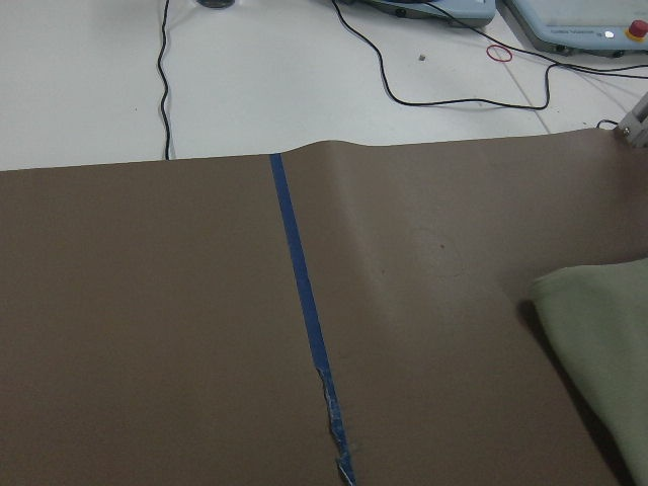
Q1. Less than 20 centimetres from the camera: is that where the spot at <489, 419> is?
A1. no

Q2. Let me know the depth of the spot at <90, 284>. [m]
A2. 0.328 metres

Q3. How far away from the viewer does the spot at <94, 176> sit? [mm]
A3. 377 millimetres

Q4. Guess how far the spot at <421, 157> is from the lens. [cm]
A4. 44.0 centimetres

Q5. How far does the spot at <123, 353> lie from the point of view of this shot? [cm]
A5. 30.4 centimetres

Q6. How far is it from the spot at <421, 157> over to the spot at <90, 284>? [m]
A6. 0.298 metres

